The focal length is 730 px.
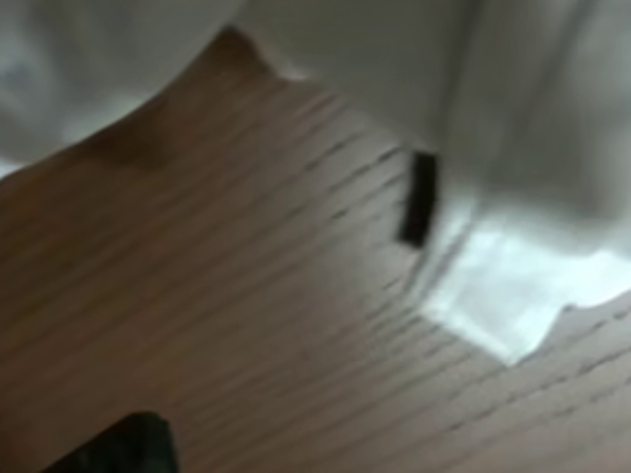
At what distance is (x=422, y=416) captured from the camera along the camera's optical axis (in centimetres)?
15.6

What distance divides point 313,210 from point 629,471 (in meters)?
0.099

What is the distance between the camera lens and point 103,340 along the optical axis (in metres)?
0.150

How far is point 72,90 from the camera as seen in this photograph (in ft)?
0.410

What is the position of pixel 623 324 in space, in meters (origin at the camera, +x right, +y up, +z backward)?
(0.063, -0.018, -0.143)

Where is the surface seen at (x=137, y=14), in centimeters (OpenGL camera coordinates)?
(-2.7, 3.5, -11.8)

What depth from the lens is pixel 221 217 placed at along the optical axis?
0.445ft

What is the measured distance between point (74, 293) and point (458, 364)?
0.076m

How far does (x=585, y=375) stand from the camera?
0.490 feet

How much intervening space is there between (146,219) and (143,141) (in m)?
0.015

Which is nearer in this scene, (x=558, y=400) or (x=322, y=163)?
(x=322, y=163)

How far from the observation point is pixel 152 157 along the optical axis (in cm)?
13.1

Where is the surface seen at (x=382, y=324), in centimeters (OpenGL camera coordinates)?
(1.4, -1.7, -14.5)

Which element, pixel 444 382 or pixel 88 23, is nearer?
pixel 88 23

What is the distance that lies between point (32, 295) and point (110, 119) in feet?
0.133

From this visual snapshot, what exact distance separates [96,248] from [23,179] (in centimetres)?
1.7

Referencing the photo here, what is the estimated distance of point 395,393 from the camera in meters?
0.154

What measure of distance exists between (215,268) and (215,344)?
0.057 feet

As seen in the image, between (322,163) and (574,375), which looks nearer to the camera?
(322,163)

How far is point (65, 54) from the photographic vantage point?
0.402ft

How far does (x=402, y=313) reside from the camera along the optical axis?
0.144 meters
